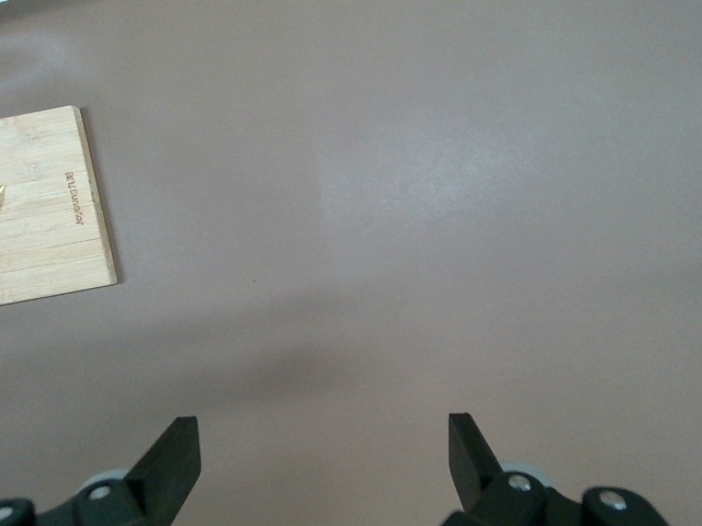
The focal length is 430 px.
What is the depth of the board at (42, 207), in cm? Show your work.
Physical size ≈ 23.4 cm
Endpoints: (25, 114), (59, 294)
Size in pixels = sqrt((59 - 25)^2 + (294 - 114)^2) = 183 px
Depth = focal length * physical size / size in pixels = 430 * 23.4 / 183 = 55.0 cm
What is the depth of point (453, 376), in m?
0.571
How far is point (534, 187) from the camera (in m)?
0.549
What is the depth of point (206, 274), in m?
0.568
